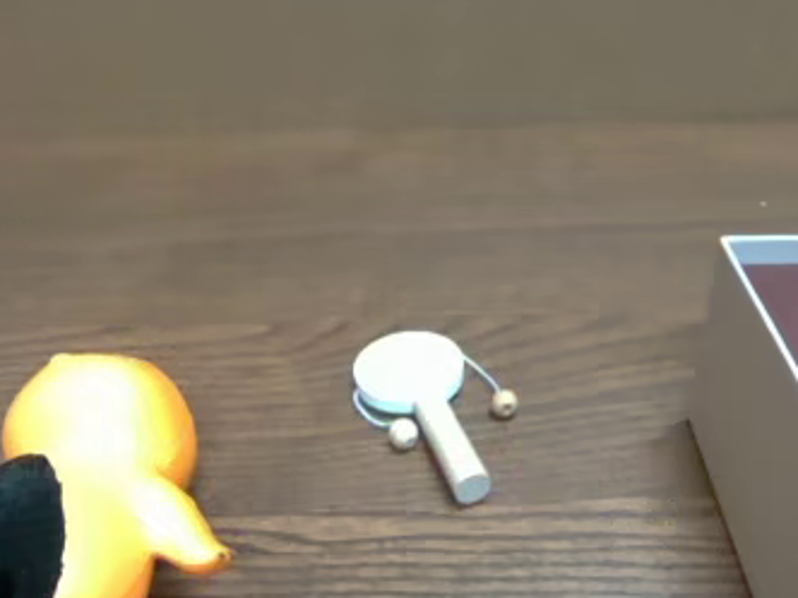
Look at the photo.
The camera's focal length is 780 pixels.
Suppose the orange toy gets packed so it sits right over the wooden handle. In the photo, does the orange toy move left or right?
A) left B) right
=> B
Sweeping your gaze from the left side of the picture, which of the orange toy or the wooden handle would you notice later?
A) the wooden handle B) the orange toy
=> A
